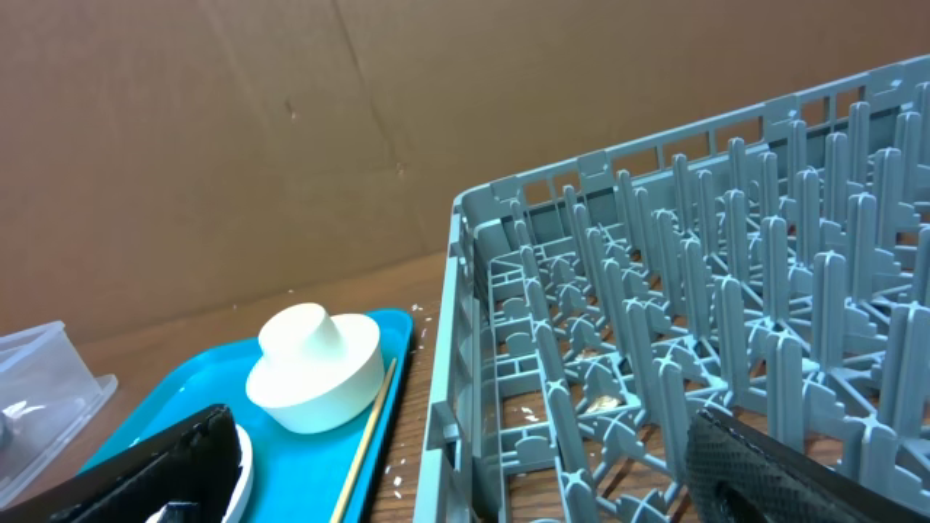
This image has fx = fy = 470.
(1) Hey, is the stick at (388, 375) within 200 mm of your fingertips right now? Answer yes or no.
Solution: no
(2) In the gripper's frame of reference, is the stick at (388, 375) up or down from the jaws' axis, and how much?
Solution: 193 mm down
